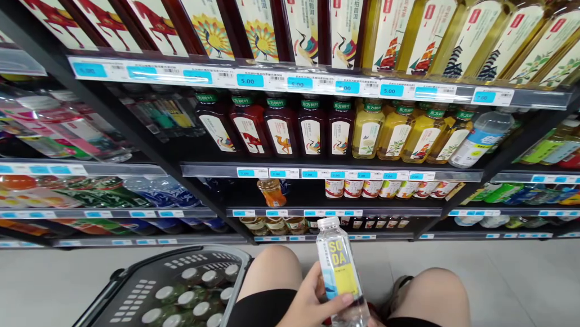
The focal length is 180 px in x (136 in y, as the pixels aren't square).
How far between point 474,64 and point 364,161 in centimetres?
38.5

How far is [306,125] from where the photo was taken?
453mm

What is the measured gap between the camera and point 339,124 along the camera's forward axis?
43.1cm

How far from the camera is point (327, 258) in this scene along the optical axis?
27.9 centimetres

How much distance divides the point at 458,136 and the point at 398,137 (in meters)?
0.16

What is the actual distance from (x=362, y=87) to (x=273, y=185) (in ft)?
1.62

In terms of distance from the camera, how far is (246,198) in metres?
1.39

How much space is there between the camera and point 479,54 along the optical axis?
208 mm

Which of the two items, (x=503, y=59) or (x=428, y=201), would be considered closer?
(x=503, y=59)

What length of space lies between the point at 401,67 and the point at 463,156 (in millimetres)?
369

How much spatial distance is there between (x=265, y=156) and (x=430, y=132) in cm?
46.5

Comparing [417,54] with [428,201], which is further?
[428,201]

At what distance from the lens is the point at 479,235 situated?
73.5 centimetres

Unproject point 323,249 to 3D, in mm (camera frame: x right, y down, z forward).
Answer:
(52, 185, 288)

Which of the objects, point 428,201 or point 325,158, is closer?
point 325,158

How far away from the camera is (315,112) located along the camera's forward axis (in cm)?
44.3

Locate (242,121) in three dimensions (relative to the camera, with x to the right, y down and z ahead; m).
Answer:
(-0.101, -0.131, 0.484)

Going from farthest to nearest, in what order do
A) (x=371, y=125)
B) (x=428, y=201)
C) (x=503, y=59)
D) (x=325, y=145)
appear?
(x=428, y=201) > (x=325, y=145) > (x=371, y=125) > (x=503, y=59)

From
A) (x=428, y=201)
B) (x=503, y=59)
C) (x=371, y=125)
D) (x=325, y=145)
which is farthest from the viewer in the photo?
(x=428, y=201)

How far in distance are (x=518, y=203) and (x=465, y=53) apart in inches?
35.84

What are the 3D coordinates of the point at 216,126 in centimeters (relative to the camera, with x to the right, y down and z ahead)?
(-16.4, -11.9, 51.8)

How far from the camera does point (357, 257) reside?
0.90 m

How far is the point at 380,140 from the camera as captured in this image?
1.504ft
